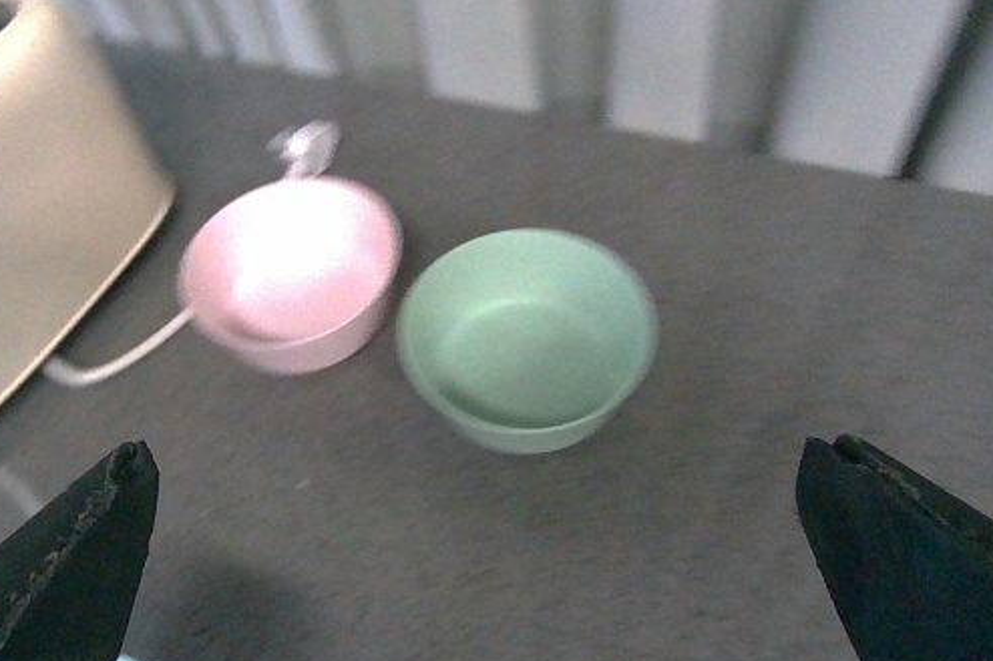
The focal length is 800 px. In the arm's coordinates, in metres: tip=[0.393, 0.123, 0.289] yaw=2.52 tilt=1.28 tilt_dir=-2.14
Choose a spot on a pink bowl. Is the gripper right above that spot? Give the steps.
Pink bowl: at (288, 274)
Spot straight below the gripper: below the image
Gap right in the image ≈ -0.108 m
Gap up in the image ≈ 0.271 m
Image right, in the arm's axes = (cos(yaw), sin(yaw)) = (cos(2.52), sin(2.52)) = (-0.813, 0.582)
Image up, in the arm's axes = (-sin(yaw), cos(yaw)) = (-0.582, -0.813)
Move = gap right × image right + gap up × image up = -0.108 × (-0.813, 0.582) + 0.271 × (-0.582, -0.813) = (-0.070, -0.283) m
Goal = tip + move = (0.393, 0.123) + (-0.070, -0.283) = (0.323, -0.160) m
Distance to move = √((-0.070)² + (-0.283)²) = 0.292 m
Lined up (within 0.02 m)? 0.292 ≥ 0.02, so no
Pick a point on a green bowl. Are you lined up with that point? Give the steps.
Green bowl: at (529, 328)
Spot straight below the gripper: below the image
Gap right in the image ≈ 0.027 m
Gap up in the image ≈ 0.218 m
Image right, in the arm's axes = (cos(yaw), sin(yaw)) = (cos(2.52), sin(2.52)) = (-0.813, 0.582)
Image up, in the arm's axes = (-sin(yaw), cos(yaw)) = (-0.582, -0.813)
Move = gap right × image right + gap up × image up = 0.027 × (-0.813, 0.582) + 0.218 × (-0.582, -0.813) = (-0.149, -0.162) m
Goal = tip + move = (0.393, 0.123) + (-0.149, -0.162) = (0.244, -0.039) m
Distance to move = √((-0.149)² + (-0.162)²) = 0.220 m
Lined up (within 0.02 m)? 0.220 ≥ 0.02, so no
